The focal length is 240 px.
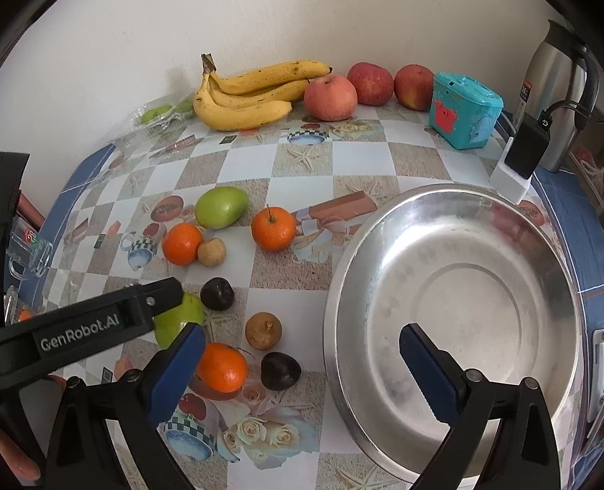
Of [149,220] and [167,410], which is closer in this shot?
[167,410]

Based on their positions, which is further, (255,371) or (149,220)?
(149,220)

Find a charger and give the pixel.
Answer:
[525,153]

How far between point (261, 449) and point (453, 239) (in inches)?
9.06

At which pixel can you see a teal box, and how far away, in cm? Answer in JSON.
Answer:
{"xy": [463, 111], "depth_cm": 19.8}

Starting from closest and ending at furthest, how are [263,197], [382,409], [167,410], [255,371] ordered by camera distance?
[167,410]
[382,409]
[255,371]
[263,197]

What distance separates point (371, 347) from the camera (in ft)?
0.493

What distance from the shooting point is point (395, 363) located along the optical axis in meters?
0.143

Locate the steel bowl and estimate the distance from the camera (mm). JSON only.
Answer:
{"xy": [457, 325], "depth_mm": 148}

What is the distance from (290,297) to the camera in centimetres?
18.1

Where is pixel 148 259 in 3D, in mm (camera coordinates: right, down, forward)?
(-168, 14, 223)

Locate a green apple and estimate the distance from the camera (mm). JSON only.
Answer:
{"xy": [220, 207], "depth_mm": 202}

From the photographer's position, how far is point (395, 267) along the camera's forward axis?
0.582 ft

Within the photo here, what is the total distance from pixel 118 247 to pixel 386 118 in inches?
15.89

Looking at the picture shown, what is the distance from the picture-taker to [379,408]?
123mm

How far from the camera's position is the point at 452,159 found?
0.236m

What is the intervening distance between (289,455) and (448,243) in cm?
21.1

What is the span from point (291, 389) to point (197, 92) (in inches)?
16.67

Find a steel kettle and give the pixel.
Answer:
(559, 91)

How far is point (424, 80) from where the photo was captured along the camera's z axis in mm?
255

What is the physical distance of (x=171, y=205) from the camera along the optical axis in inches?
10.20

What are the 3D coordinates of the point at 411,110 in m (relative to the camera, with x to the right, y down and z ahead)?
(0.170, -0.213, 0.303)
